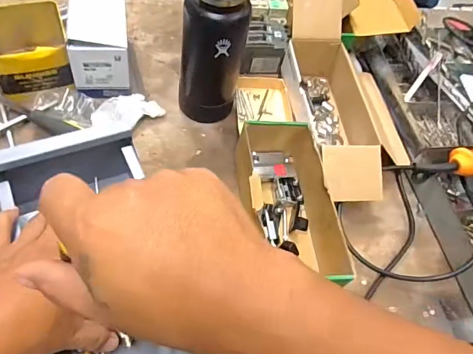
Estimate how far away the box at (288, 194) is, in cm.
50.7
